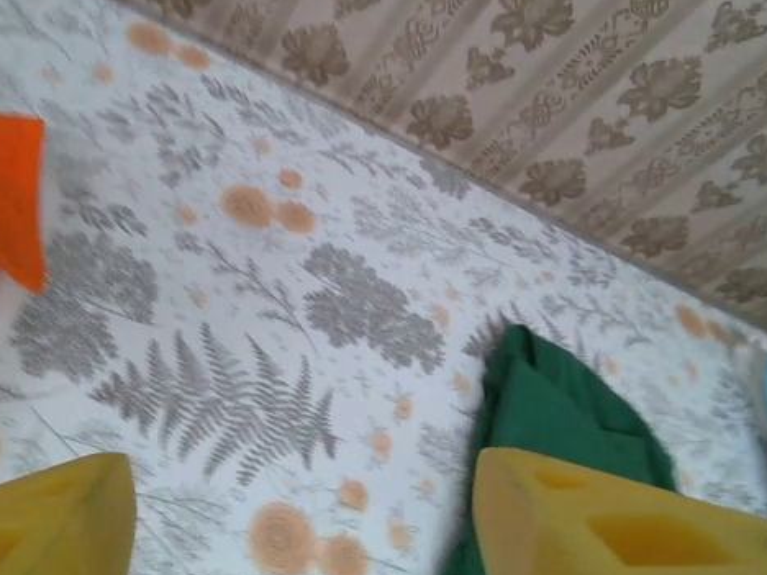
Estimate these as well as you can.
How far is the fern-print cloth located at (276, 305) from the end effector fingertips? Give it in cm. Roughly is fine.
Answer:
36 cm.
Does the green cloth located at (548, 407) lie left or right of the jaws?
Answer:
Right.
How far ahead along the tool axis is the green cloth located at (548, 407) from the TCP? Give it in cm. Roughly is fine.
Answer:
30 cm.
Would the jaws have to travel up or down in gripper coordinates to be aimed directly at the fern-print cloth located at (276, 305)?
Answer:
Down.
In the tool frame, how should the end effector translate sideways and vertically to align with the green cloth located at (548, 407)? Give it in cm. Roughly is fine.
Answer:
Right by 19 cm; down by 24 cm.
